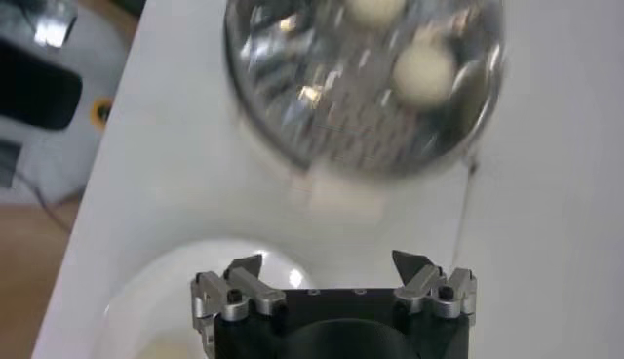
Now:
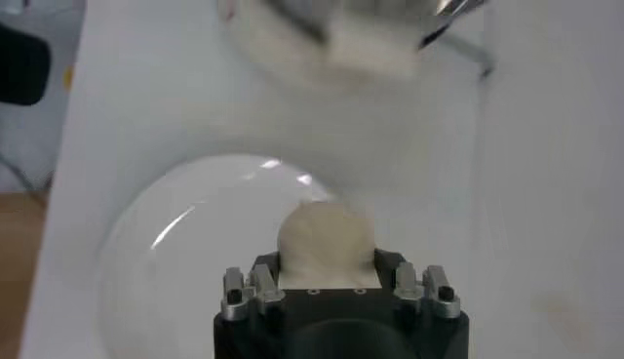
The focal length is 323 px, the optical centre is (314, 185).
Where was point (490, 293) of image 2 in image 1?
out of view
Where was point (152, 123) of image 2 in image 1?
[158, 205]
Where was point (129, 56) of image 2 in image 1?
[145, 145]
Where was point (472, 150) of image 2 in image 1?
[451, 242]
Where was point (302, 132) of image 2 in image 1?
[292, 219]
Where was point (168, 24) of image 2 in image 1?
[183, 118]
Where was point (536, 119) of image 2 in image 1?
[518, 215]
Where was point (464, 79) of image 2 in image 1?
[451, 175]
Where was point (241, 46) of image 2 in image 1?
[245, 139]
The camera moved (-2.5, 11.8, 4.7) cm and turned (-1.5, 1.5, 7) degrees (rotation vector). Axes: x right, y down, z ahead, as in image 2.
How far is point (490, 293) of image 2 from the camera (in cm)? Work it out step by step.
Match in image 1: out of view, so can't triangulate
Depth ≈ 54.3 cm
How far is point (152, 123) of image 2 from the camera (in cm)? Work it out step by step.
Match in image 1: (158, 205)
Lens distortion: small
With the camera's turn undone = (158, 205) rotated by (1.5, -1.5, -7) degrees = (151, 216)
Shift in y = 216 - 123 = 93 px
Pixels from centre = 216 - 185 = 31 px
Depth = (focal length * move down - pixels from centre * move ahead) / shift = (323 * 11.8 - 31 * 4.7) / 93 = (3811.4 - 145.7) / 93 = 3665.7 / 93 = 39.4 cm
